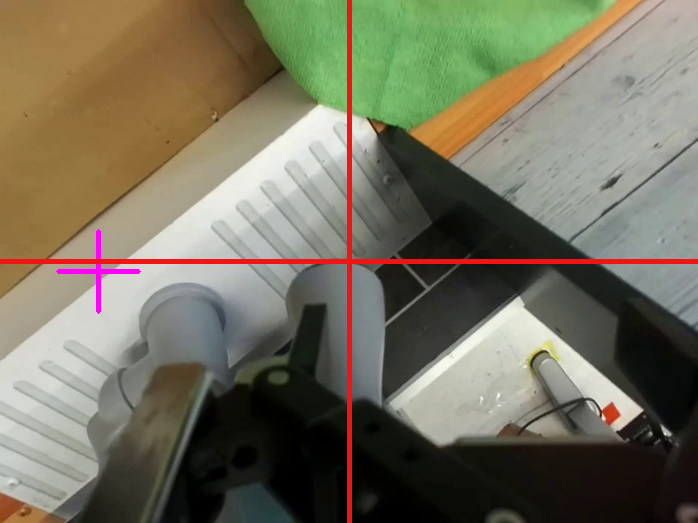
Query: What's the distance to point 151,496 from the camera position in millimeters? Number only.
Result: 82
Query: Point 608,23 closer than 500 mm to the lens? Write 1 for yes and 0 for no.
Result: 1
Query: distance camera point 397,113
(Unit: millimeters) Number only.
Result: 319
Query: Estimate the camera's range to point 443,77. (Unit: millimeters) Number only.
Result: 313
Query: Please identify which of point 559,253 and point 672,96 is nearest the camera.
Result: point 559,253
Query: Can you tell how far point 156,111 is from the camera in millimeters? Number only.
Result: 381
